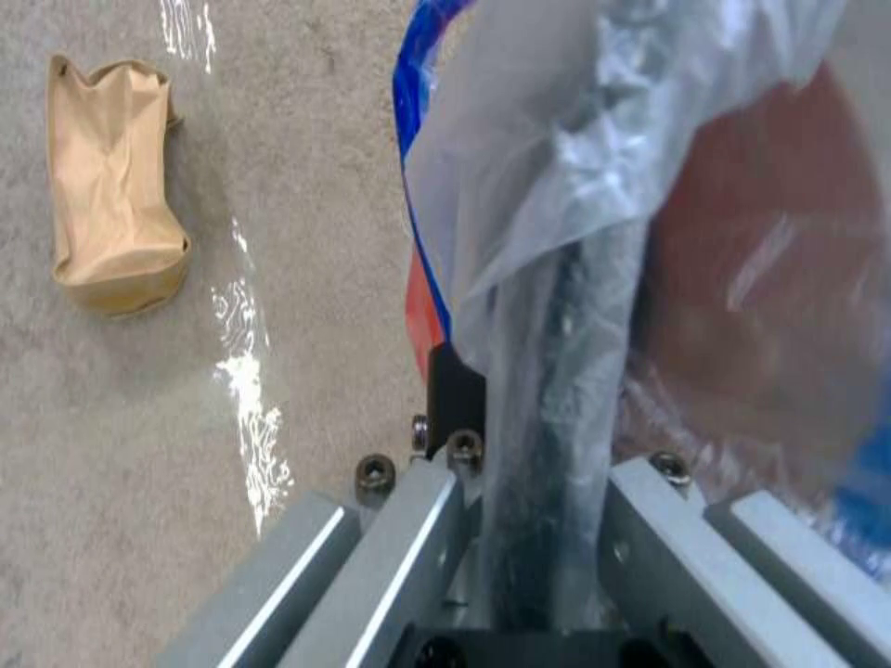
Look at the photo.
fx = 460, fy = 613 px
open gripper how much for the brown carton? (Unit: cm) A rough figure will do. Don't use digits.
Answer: Nine centimetres
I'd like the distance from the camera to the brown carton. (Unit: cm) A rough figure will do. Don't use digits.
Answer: Thirty-four centimetres
